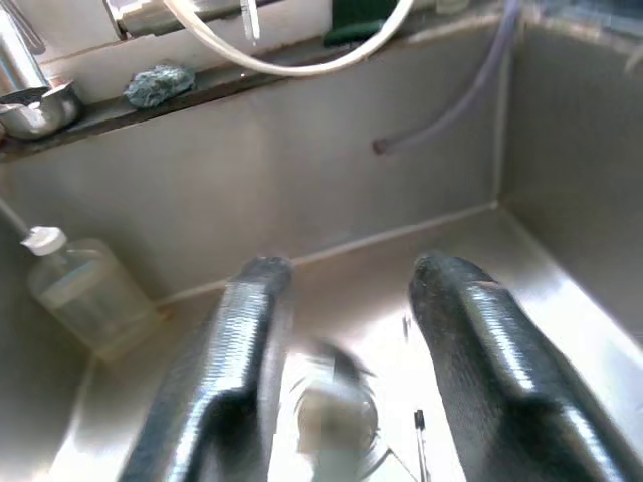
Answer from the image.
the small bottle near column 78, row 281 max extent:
0.166 m
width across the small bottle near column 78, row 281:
0.082 m
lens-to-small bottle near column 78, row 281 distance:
0.391 m
